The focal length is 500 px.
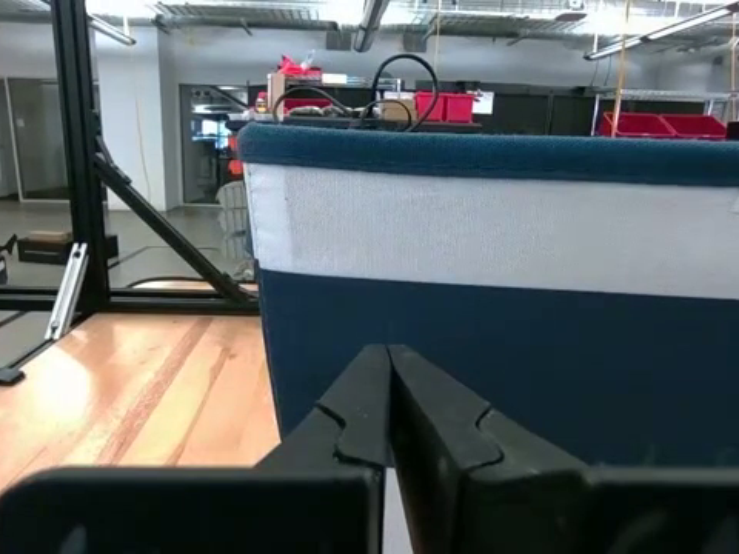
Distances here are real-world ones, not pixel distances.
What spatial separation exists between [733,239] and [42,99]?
5.332 meters

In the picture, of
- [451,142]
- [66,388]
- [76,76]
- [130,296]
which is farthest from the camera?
[130,296]

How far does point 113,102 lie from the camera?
14.492 ft

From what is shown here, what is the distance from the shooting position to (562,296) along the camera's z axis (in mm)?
133

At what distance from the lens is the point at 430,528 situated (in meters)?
0.074

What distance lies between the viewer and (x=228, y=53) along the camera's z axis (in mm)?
4470

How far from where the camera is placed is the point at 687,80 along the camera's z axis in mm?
4657

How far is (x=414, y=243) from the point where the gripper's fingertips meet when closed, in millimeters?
36

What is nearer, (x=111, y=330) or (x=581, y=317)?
(x=581, y=317)

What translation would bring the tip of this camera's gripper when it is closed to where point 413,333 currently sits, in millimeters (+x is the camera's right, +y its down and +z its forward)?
(9, -4, 29)

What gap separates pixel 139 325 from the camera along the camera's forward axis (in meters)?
0.689

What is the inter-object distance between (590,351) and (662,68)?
550.9 centimetres

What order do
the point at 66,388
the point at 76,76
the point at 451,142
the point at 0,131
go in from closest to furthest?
the point at 451,142 → the point at 66,388 → the point at 76,76 → the point at 0,131

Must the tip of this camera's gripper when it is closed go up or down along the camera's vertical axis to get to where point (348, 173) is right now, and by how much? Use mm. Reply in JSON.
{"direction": "up", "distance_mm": 46}

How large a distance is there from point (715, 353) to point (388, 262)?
0.291 ft

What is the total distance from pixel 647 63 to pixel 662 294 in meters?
5.441

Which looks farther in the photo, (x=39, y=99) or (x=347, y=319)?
(x=39, y=99)

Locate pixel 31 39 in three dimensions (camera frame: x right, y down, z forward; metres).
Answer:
(-2.960, -2.084, 4.129)

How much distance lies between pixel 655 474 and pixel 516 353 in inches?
4.11

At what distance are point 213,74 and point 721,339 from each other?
498.9 cm

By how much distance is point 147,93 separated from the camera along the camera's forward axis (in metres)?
4.442

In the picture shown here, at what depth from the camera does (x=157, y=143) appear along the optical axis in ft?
14.839

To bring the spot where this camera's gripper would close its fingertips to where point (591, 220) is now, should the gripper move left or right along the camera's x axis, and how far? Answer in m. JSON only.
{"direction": "right", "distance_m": 0.052}

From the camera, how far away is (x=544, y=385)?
14.1 centimetres

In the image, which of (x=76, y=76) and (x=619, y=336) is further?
(x=76, y=76)

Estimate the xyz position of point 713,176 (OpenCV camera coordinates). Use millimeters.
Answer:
(81, -24, 122)

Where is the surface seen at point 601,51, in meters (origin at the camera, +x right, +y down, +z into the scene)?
(2.063, -2.019, 4.588)
